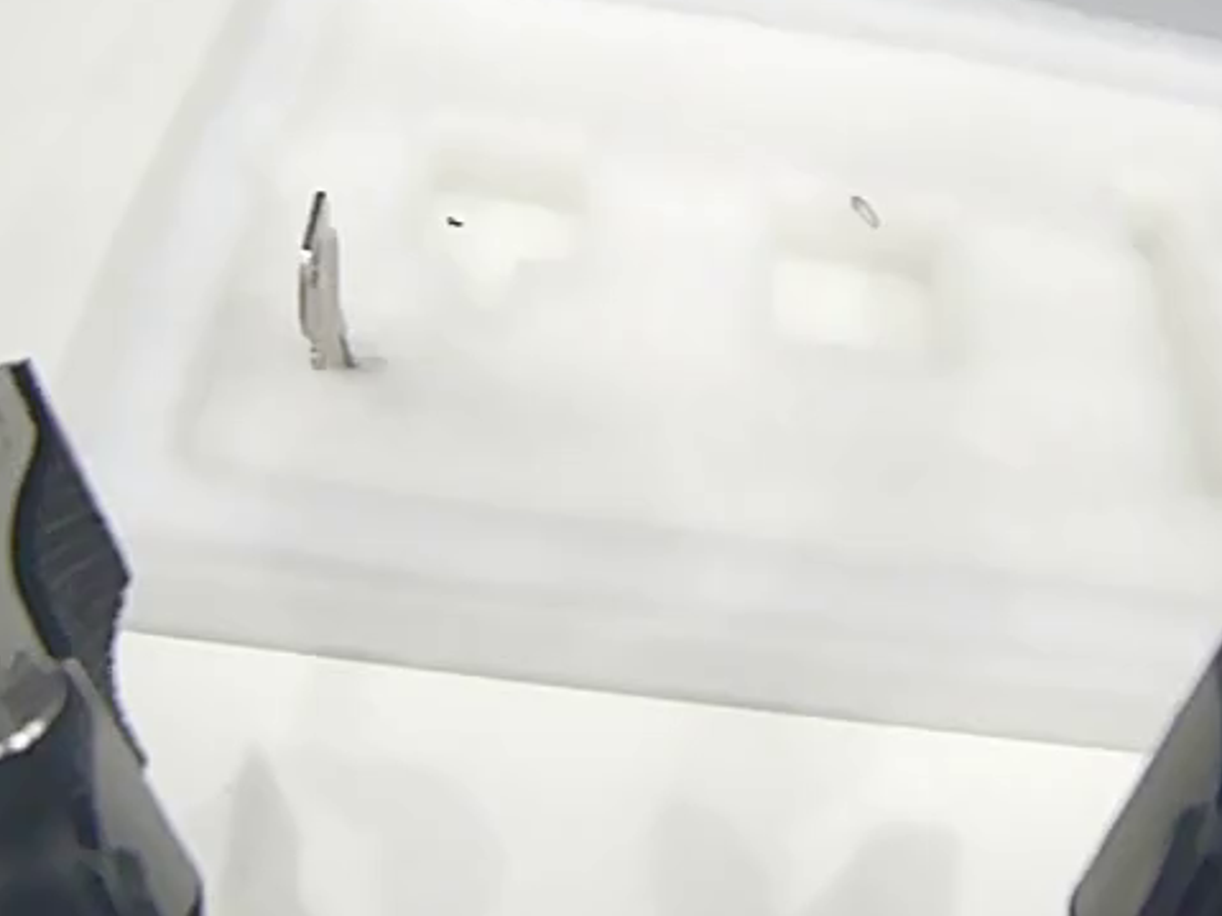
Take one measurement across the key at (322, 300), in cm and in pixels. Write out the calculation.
True size: about 3.4 cm
Opposite edges: (308, 212), (334, 370)
Size in pixels = sqrt((334 - 308)^2 + (370 - 212)^2) = 160 px
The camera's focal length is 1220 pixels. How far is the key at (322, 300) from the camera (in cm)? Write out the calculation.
Depth = focal length * true size / size in pixels = 1220 * 3.4 / 160 = 25.9 cm
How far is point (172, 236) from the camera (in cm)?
26.0
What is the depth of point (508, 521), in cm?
22.8
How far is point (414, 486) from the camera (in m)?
0.23
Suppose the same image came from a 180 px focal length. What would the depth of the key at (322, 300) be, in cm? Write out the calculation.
Depth = focal length * true size / size in pixels = 180 * 3.4 / 160 = 3.8 cm
